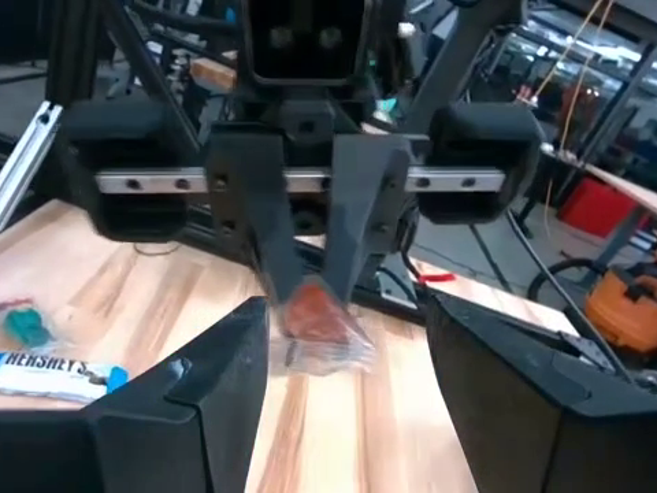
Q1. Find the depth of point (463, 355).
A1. 8.9 centimetres

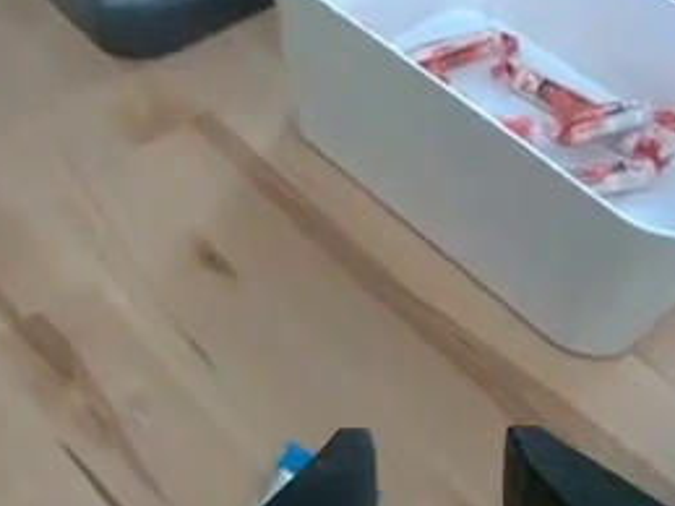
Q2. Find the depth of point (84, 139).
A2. 36.3 centimetres

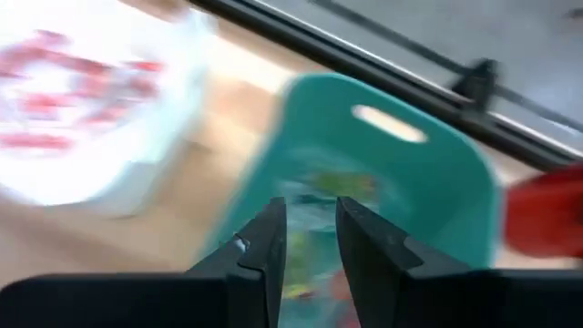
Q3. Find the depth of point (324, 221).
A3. 21.8 centimetres

